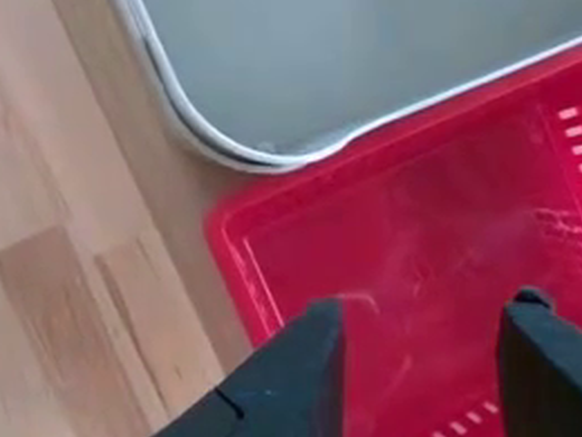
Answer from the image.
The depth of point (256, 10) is 23.0 centimeters.
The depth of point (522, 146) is 26.6 centimeters.
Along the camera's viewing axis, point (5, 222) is 37.2 centimeters out.
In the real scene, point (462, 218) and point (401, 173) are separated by 2.9 centimeters, point to point.
